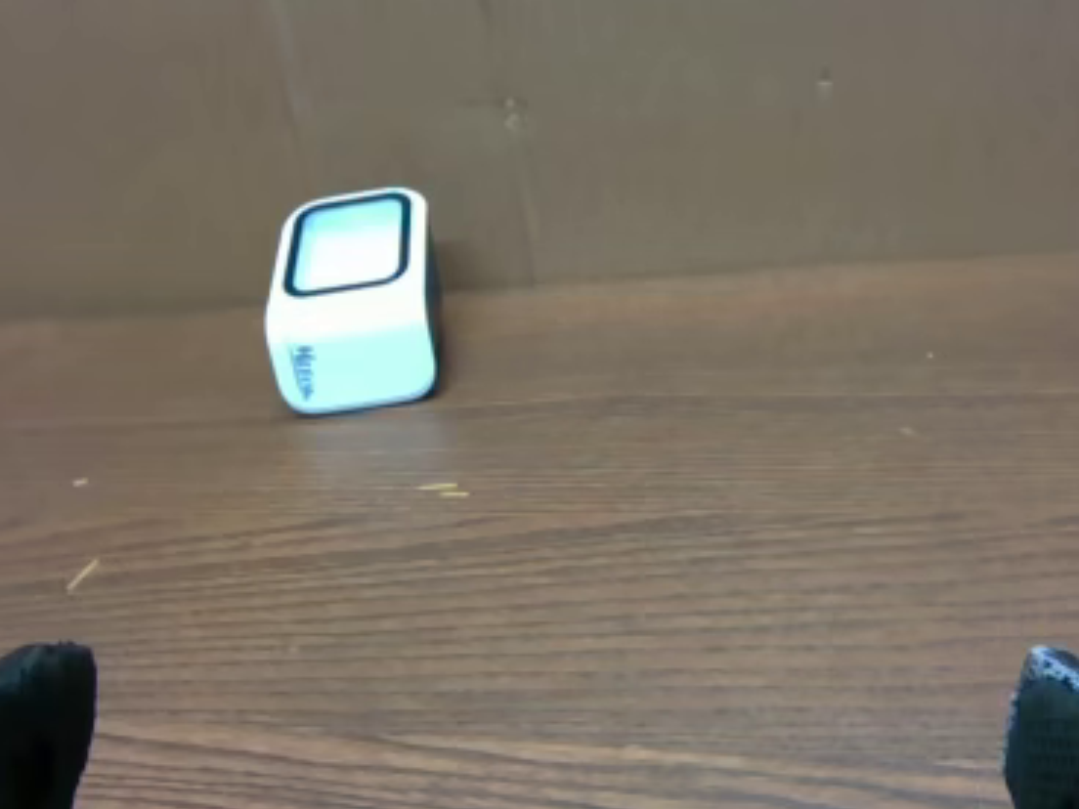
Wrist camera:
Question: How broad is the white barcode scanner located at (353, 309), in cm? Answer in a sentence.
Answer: A grasp on the white barcode scanner located at (353, 309) requires a jaw opening of about 9.4 centimetres.

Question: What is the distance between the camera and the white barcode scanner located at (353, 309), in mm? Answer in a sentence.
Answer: The depth of the white barcode scanner located at (353, 309) is 517 millimetres.

